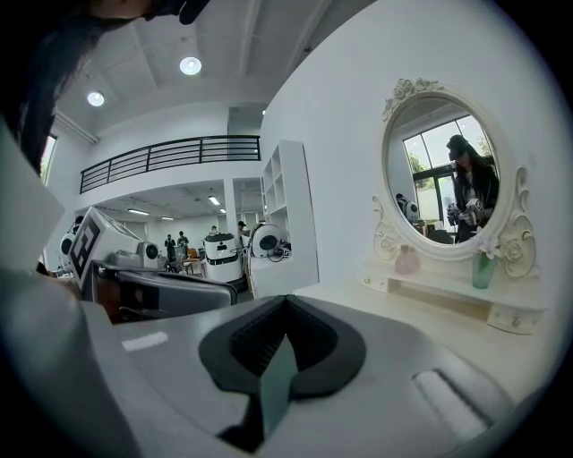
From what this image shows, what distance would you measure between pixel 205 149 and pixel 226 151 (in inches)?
21.49

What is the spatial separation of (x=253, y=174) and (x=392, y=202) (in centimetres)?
321.5

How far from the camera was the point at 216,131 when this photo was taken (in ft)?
10.66

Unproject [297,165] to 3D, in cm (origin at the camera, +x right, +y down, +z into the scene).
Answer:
(9.7, -57.8, 120.1)

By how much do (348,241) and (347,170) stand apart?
43.7 cm

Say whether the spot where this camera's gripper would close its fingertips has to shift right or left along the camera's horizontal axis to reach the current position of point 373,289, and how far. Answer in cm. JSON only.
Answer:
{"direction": "right", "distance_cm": 37.4}

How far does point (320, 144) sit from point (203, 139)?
358.2 cm

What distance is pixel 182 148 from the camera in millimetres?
2698

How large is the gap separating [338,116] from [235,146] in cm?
336.9

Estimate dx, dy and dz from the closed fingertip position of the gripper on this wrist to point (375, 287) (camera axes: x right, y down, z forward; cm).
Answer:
(37.7, 20.0, 37.5)

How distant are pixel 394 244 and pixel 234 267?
2.19m

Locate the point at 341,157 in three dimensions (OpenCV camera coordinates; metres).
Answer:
(0.341, -0.439, 0.764)

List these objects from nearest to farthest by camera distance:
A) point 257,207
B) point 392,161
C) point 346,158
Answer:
point 392,161 → point 346,158 → point 257,207

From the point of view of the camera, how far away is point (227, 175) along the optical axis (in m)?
2.98

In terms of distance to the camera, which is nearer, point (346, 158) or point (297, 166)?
point (346, 158)

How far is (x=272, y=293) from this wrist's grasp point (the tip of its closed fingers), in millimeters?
1138

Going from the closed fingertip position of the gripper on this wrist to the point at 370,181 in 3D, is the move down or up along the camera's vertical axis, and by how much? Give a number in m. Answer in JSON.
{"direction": "up", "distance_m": 0.283}

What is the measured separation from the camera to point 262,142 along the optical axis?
9.866 feet

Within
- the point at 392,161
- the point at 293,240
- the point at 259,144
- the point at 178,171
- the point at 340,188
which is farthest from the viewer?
the point at 259,144

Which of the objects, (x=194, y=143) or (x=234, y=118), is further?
(x=234, y=118)

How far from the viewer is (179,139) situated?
285.0 cm

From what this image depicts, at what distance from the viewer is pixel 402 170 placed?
44.9 cm

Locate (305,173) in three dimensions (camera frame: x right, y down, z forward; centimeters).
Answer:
(17.5, -51.7, 122.7)

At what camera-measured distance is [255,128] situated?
3.67 metres

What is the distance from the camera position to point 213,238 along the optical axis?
204.7cm

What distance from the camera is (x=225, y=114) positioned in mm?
3338

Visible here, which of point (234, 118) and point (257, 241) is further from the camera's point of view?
point (234, 118)
